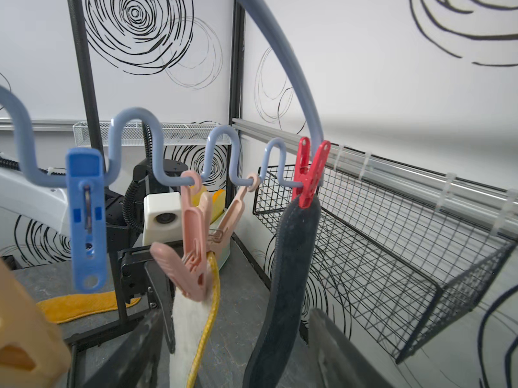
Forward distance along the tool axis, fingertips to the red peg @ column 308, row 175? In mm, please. 36 millimeters
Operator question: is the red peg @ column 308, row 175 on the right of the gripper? yep
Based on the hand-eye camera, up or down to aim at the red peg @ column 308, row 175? up
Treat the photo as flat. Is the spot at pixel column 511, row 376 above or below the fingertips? below
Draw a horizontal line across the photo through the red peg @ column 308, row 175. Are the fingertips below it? yep
